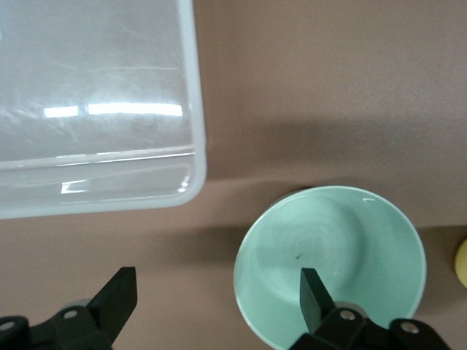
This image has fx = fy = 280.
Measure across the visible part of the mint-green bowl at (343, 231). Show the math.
True span ≈ 12.1 cm
Edges: (234, 283), (420, 242)
Span in pixels = √((420 − 234)² + (283 − 242)²) = 190 px
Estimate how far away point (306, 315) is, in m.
0.136
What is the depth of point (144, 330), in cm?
23.5
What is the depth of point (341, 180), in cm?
21.5
